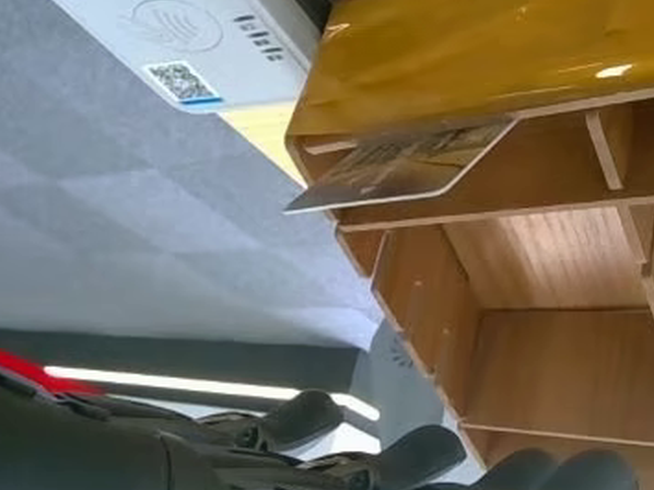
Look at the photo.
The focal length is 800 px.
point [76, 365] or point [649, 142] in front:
Point [649, 142].
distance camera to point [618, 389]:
28.1 centimeters.
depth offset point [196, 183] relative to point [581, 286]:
205.8 centimeters.
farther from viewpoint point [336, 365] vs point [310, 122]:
Point [336, 365].
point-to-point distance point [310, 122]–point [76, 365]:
406.9 centimeters.
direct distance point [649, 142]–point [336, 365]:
323.2 centimeters.
